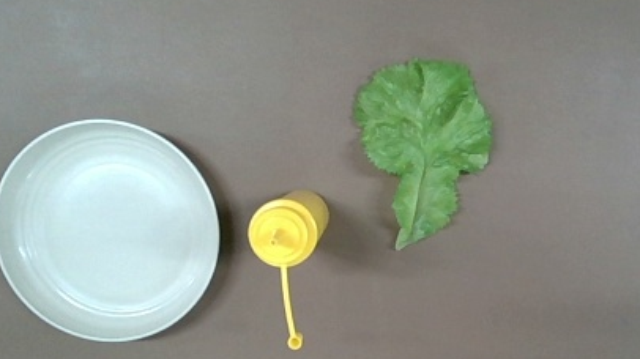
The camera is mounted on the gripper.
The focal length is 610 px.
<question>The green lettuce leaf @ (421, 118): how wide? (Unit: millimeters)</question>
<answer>108 millimeters.</answer>
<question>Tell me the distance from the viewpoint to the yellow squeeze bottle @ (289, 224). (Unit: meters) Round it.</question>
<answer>0.41 meters.</answer>
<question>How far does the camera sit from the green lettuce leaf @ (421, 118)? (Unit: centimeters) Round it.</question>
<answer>54 centimeters.</answer>
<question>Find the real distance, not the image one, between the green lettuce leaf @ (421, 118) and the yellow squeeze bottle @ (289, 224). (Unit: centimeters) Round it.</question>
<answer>18 centimeters.</answer>
